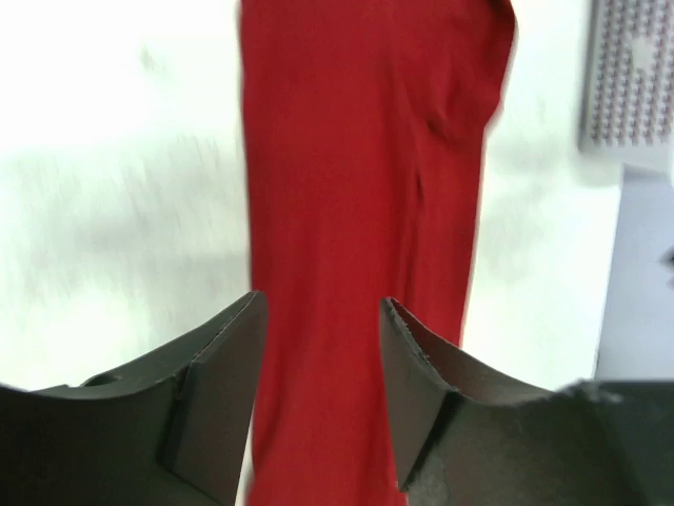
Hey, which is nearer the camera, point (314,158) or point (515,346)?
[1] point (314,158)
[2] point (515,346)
[1]
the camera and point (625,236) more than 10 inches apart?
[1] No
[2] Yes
[2]
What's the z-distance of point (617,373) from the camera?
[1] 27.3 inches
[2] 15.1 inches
[1]
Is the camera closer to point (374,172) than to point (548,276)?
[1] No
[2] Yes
[2]
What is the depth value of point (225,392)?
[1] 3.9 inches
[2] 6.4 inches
[1]
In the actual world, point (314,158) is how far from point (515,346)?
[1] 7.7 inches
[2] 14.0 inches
[2]
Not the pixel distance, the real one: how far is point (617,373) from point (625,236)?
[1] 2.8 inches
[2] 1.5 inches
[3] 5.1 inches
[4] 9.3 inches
[4]
